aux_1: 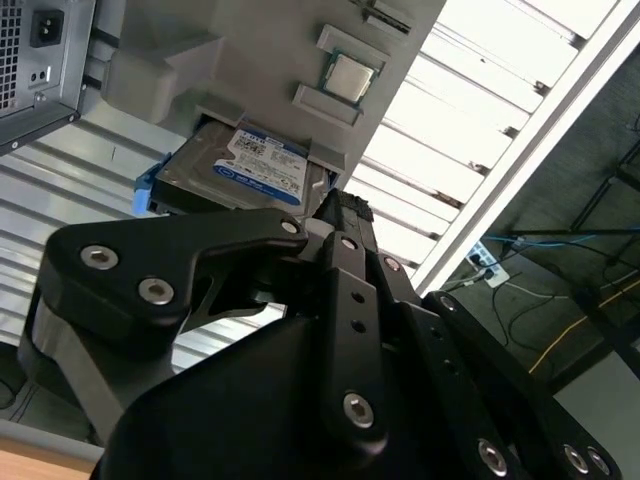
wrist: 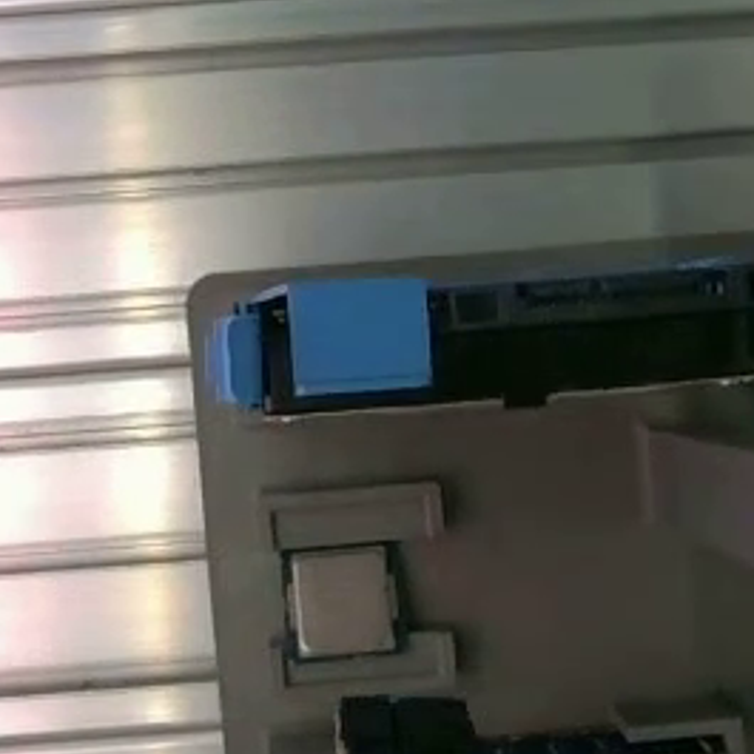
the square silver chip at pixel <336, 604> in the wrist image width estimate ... 35 mm.
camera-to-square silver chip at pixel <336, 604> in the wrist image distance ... 353 mm.
